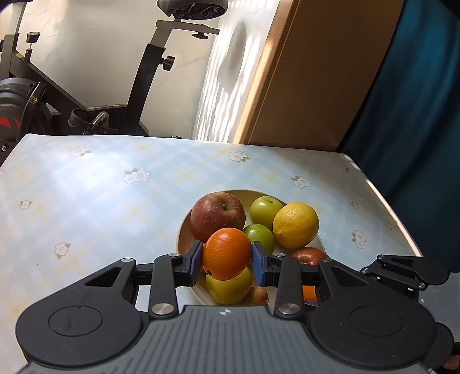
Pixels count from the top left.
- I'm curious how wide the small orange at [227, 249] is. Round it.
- Around 3 cm, I'd say.
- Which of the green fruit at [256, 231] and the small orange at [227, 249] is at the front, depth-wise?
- Should be the small orange.
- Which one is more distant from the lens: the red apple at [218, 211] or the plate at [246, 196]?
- The plate is farther.
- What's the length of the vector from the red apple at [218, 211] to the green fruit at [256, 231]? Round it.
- It's about 5 cm.
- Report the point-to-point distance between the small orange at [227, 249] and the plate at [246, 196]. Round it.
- That's roughly 18 cm.
